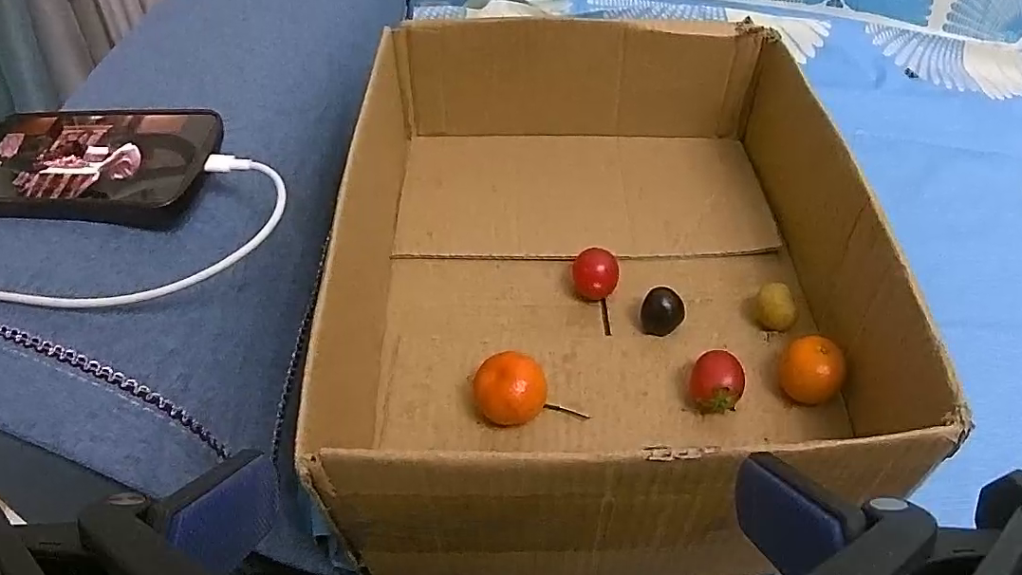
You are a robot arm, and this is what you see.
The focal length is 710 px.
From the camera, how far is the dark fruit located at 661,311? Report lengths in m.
0.406 metres
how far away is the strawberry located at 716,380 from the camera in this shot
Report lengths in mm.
363 millimetres
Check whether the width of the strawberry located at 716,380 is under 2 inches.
yep
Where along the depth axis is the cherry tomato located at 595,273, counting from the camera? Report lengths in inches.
16.6 inches
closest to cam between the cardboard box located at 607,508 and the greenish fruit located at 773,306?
the cardboard box
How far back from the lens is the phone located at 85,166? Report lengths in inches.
12.0 inches
